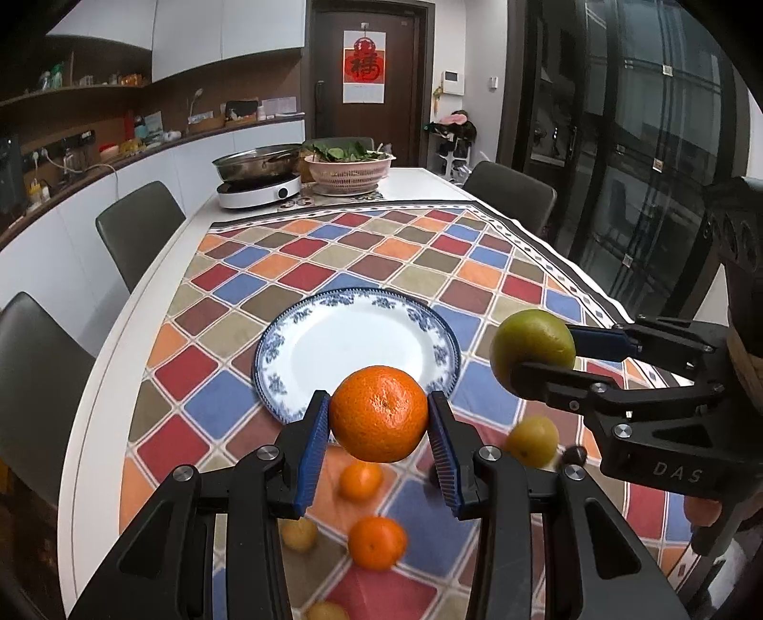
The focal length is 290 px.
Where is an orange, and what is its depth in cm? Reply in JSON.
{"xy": [379, 414], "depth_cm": 9.7}
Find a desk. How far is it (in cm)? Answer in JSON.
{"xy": [158, 267], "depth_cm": 47.4}
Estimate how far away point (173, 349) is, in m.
0.31
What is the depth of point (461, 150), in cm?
185.8
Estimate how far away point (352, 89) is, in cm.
173.4
